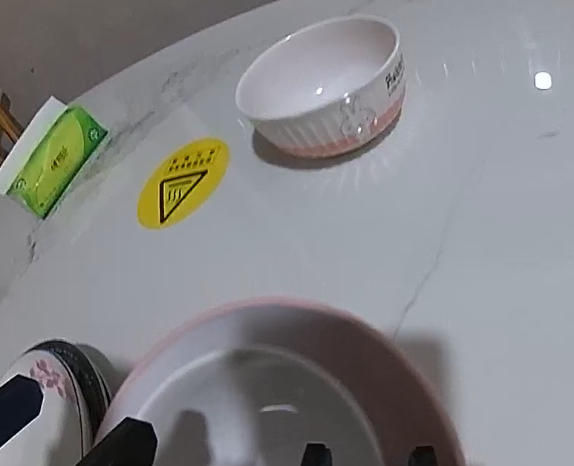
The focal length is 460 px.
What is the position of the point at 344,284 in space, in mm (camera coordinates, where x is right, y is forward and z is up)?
(32, 251, -29)

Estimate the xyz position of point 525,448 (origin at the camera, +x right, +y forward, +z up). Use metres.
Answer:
(0.100, 0.158, -0.089)

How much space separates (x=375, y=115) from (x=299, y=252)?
96 millimetres

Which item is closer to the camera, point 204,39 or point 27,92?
point 204,39

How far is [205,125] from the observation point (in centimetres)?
43.0

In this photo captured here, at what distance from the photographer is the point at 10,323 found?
428 mm

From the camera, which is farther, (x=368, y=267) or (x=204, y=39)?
(x=204, y=39)

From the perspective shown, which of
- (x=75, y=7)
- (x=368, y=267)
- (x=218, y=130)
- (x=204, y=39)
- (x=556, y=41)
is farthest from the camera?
(x=75, y=7)

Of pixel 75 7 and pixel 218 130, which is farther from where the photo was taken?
pixel 75 7

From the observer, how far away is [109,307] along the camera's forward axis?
0.344 m

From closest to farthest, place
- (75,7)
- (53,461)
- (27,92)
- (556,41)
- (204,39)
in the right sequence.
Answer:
(53,461) < (556,41) < (204,39) < (75,7) < (27,92)

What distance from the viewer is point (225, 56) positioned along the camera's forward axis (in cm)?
51.5

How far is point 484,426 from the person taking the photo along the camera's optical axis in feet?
0.566

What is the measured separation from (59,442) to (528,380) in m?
0.312

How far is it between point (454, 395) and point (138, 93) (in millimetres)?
555

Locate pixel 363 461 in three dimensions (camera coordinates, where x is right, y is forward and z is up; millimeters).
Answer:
(24, 137, -76)

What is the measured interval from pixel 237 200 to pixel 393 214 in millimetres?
122

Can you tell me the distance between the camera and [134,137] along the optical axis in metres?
0.499

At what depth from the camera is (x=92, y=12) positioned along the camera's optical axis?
1.136 meters

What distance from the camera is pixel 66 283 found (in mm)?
401

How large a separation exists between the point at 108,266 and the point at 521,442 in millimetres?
341

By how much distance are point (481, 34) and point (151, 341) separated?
35.3 centimetres

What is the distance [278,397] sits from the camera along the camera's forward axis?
0.158 meters
